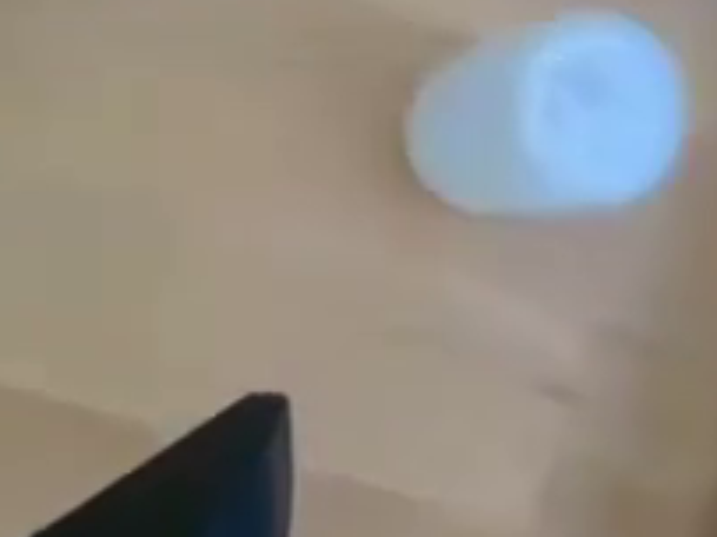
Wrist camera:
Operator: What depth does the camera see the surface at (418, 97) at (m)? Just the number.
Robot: 0.237
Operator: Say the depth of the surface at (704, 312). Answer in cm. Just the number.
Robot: 25.7
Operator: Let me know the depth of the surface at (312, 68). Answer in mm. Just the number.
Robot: 236
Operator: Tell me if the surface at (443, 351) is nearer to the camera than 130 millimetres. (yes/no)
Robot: No.
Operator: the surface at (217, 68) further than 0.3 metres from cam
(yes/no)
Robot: No.
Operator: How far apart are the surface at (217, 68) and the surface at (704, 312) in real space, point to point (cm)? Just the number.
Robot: 12.2
